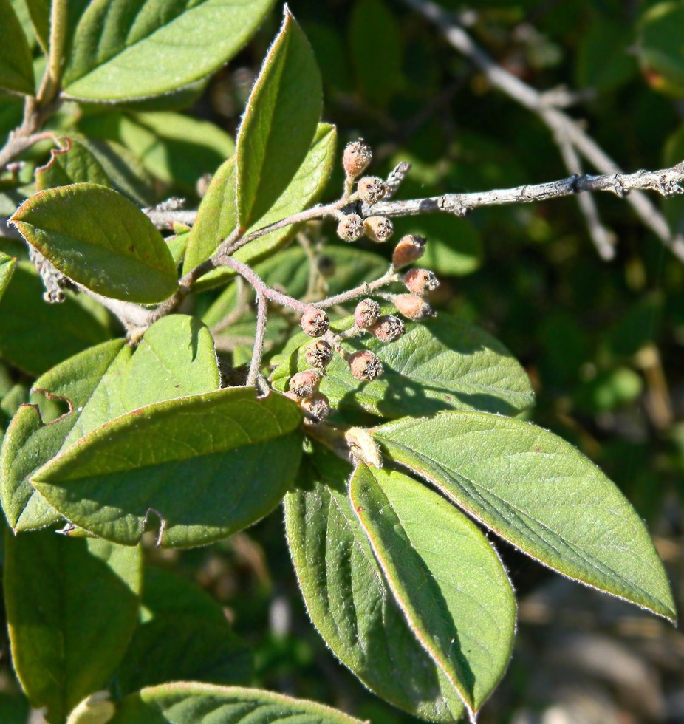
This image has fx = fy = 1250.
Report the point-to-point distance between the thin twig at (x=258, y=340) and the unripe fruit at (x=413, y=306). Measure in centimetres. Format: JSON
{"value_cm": 2.2}
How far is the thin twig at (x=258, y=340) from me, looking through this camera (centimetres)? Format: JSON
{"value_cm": 17.1}
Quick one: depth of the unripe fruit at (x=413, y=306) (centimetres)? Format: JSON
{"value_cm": 17.6}
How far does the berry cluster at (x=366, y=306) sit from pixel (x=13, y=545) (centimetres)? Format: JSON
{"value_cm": 7.1}
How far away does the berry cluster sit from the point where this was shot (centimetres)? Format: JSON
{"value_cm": 17.0}
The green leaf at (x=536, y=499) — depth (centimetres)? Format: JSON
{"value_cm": 16.9}
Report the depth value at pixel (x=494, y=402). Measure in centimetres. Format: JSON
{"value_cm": 19.2}
